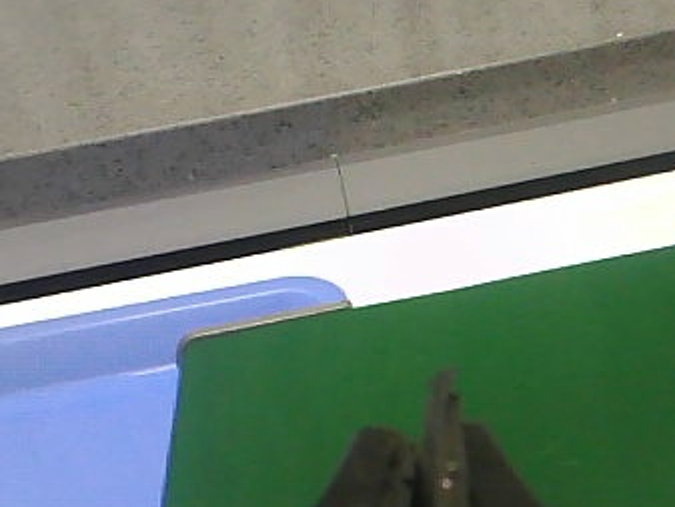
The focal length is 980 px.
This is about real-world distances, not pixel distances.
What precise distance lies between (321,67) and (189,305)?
0.18 meters

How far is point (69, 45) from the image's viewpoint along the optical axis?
0.73m

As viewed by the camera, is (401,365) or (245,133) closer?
(401,365)

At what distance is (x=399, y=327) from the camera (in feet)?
1.39

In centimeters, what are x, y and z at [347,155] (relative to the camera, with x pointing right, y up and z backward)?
(0.6, 5.9, -59.1)

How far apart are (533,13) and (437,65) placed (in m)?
0.09

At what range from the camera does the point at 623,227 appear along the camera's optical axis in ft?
1.87

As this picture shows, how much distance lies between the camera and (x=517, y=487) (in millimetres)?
93

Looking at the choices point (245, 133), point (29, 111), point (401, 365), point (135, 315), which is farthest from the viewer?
point (29, 111)

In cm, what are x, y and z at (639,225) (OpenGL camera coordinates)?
(17.9, 1.7, -56.9)

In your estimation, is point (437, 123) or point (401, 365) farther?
point (437, 123)

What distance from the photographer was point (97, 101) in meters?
0.63

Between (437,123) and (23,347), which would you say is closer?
(23,347)

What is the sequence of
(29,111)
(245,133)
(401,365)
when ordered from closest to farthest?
(401,365), (245,133), (29,111)

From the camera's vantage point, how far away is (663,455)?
330mm

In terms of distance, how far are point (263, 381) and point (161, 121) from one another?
0.23m

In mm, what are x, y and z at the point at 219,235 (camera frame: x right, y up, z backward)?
(-74, 11, -624)

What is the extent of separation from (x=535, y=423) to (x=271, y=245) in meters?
0.30

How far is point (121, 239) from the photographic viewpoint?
0.62m

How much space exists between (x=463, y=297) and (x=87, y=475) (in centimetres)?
20.3

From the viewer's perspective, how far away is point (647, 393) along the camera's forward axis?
14.04 inches

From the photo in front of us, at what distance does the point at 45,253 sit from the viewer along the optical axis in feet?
2.05

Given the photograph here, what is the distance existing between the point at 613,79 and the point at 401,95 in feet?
0.41
